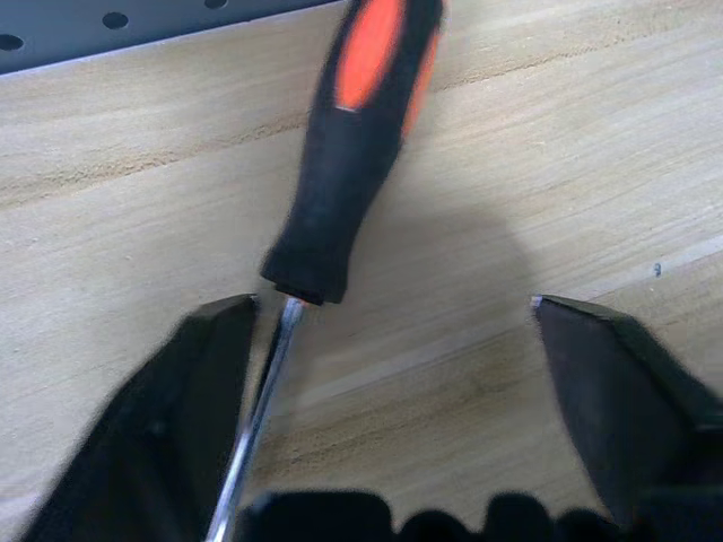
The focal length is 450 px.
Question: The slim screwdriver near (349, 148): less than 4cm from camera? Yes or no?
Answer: No

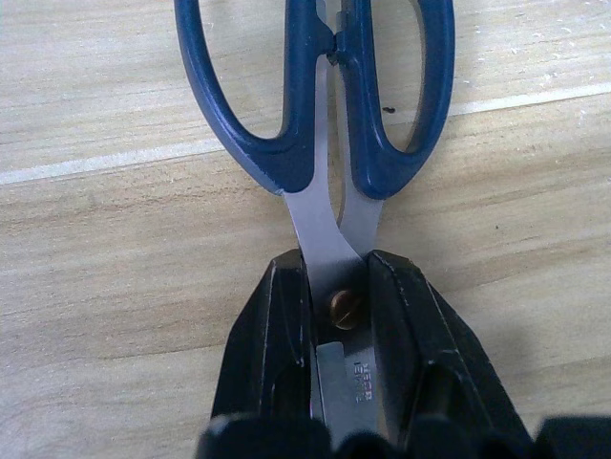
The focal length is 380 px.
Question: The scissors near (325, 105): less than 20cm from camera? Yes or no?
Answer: Yes

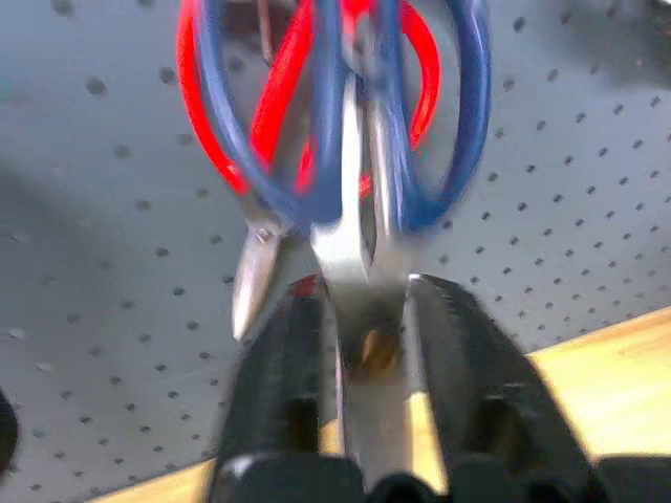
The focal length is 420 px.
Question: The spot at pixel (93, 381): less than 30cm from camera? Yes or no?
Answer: Yes

